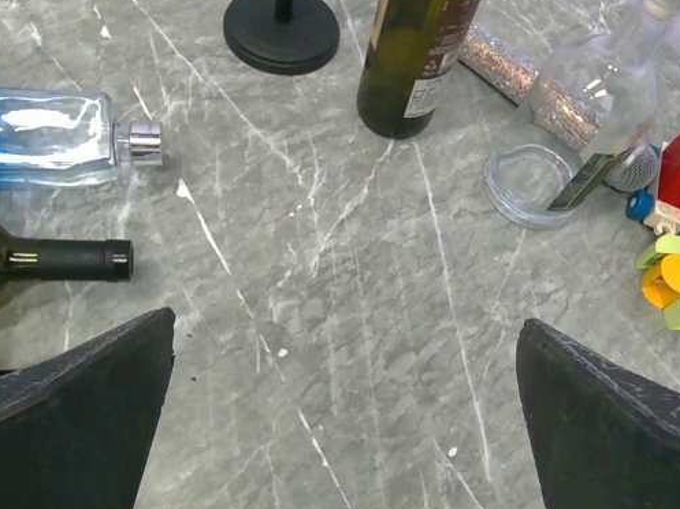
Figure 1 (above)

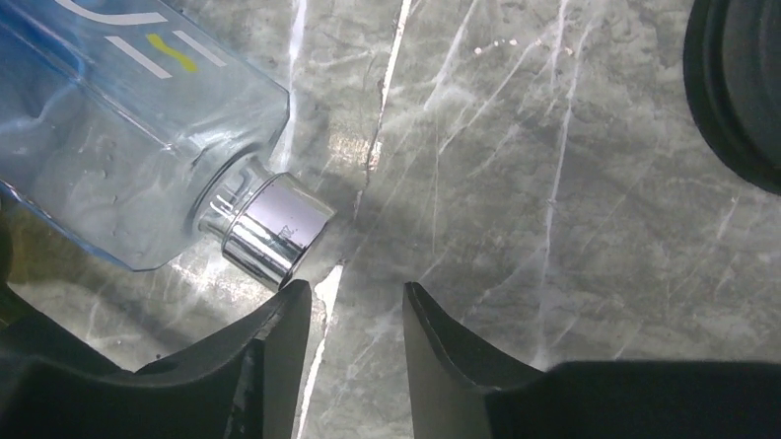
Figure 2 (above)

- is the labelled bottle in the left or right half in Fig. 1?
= right
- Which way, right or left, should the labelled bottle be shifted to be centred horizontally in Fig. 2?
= right
